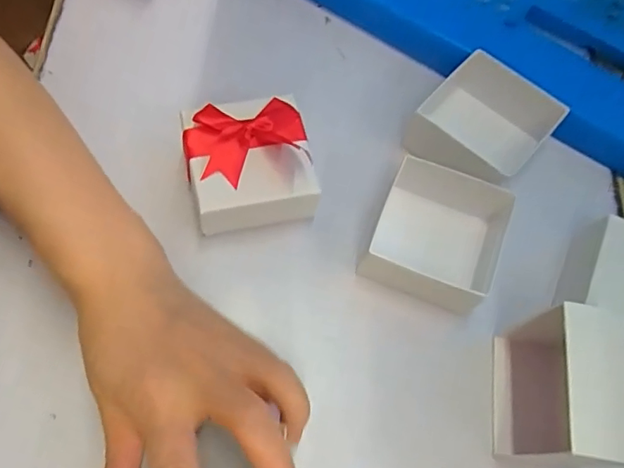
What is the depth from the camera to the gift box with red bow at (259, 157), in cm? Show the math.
Opposite edges: (239, 102), (261, 227)
True size parallel to the image plane ~ 7.6 cm
Size in pixels = sqrt((261 - 239)**2 + (227 - 102)**2) = 127 px
Focal length ~ 510 px
Depth = focal length * true size / size in pixels = 510 * 7.6 / 127 = 30.5 cm
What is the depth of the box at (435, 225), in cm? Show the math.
Opposite edges: (467, 174), (418, 299)
True size parallel to the image plane ~ 7.7 cm
Size in pixels = sqrt((467 - 418)**2 + (299 - 174)**2) = 134 px
Depth = focal length * true size / size in pixels = 510 * 7.7 / 134 = 29.3 cm
